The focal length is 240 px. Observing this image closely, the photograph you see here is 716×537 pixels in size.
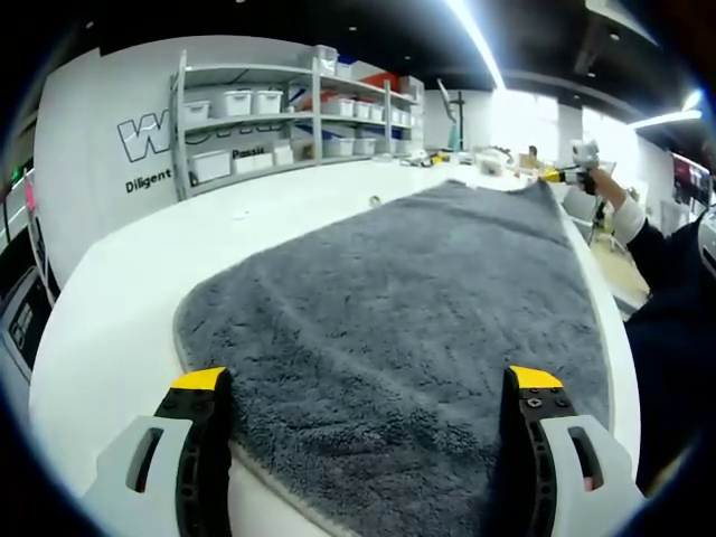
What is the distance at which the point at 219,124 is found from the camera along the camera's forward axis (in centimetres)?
155.0

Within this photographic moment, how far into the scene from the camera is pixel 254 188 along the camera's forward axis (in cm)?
69.5

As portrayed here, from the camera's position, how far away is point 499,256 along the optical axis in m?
0.23

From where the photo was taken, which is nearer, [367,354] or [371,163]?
[367,354]

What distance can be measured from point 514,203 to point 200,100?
2.85 meters

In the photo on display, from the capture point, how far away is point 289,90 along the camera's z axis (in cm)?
238.6

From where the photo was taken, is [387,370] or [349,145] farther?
[349,145]

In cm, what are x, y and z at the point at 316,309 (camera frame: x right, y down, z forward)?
(-3.3, 2.8, 16.1)

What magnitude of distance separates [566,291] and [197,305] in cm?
33.0

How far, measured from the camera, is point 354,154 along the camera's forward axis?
3.26 meters

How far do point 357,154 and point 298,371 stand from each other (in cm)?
363.1

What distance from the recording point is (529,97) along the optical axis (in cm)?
347.6

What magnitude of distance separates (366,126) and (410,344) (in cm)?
446.7

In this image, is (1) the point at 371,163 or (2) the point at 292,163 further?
(2) the point at 292,163

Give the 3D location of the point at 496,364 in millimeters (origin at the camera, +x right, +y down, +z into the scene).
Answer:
(76, 54, 112)

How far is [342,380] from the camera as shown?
11.0cm

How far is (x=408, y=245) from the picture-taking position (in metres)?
0.25
